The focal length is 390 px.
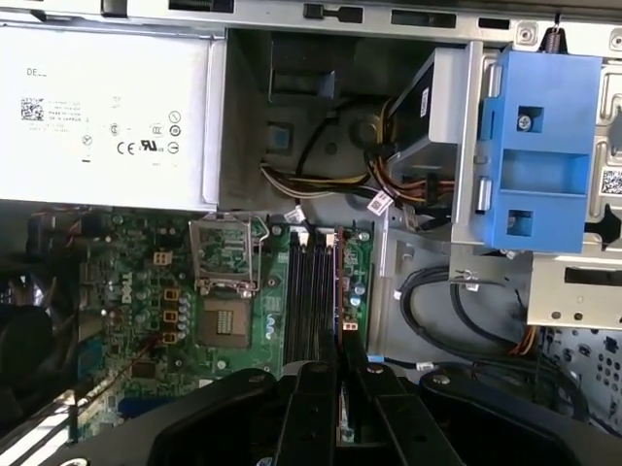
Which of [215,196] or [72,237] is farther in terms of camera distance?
[72,237]

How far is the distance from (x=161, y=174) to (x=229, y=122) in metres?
0.040

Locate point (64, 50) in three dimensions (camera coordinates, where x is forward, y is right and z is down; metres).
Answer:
(0.167, -0.109, -0.082)

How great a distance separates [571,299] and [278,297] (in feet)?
0.683

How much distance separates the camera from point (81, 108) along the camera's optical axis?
0.169 meters

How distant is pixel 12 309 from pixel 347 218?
23.3 centimetres

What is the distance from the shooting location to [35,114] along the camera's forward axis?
0.170 meters

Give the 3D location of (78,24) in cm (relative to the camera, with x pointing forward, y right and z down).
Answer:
(16.5, -10.2, -9.3)

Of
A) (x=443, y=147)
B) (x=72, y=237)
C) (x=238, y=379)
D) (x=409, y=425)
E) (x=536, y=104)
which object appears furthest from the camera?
(x=72, y=237)

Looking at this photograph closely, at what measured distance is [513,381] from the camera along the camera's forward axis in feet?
1.017

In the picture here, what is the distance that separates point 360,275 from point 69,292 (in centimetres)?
21.3

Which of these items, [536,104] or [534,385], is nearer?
[536,104]

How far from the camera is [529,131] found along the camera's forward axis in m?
0.162

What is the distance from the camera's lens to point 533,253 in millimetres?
170

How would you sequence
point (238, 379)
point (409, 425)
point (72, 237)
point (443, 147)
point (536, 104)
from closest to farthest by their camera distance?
point (409, 425)
point (238, 379)
point (536, 104)
point (443, 147)
point (72, 237)

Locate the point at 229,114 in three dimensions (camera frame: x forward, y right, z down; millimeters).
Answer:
(180, -39, -58)

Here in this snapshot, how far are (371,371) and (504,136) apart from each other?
0.110 meters

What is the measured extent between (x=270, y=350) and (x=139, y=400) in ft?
0.397

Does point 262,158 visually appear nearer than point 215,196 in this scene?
No

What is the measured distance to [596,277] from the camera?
170mm

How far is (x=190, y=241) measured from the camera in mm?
297

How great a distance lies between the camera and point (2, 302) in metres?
0.205

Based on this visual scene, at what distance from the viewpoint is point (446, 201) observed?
0.310 m
